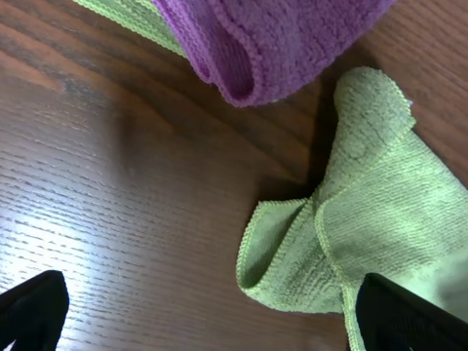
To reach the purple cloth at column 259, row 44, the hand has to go right.
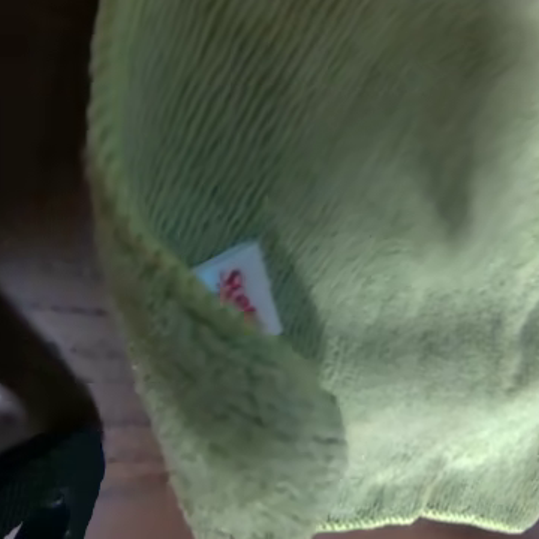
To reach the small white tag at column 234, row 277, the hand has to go left.
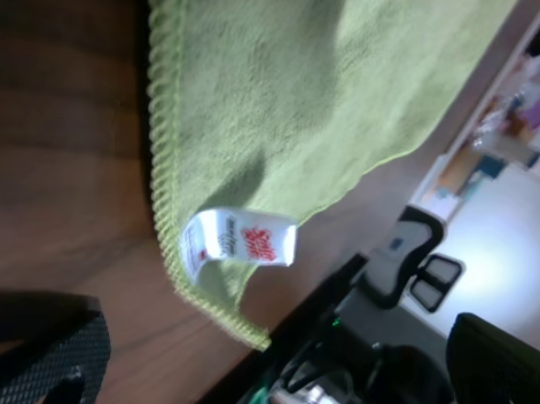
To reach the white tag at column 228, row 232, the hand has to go left.
